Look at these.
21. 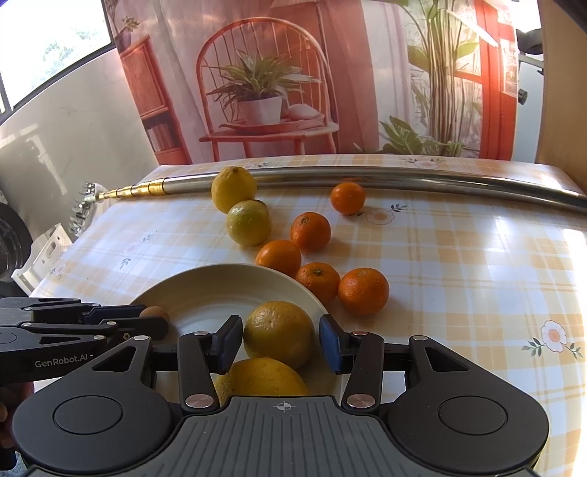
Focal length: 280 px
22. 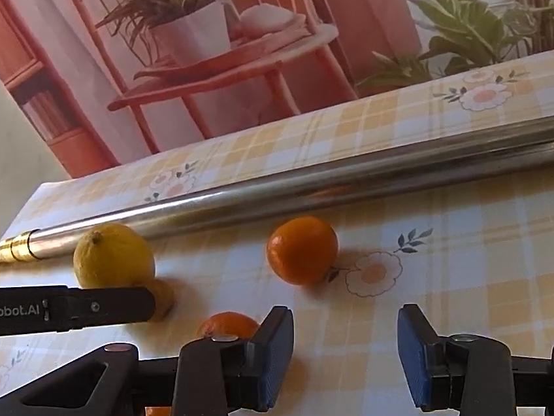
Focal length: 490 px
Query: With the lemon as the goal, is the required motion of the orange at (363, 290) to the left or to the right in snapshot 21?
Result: left
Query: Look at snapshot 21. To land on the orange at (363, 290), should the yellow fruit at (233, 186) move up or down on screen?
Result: down
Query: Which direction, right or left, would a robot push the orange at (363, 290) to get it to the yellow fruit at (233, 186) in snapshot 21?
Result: left
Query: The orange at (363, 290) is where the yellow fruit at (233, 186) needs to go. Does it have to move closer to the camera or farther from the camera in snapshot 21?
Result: closer
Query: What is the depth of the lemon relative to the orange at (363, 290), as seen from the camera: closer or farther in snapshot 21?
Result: farther
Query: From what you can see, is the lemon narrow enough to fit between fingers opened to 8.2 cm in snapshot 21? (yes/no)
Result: yes
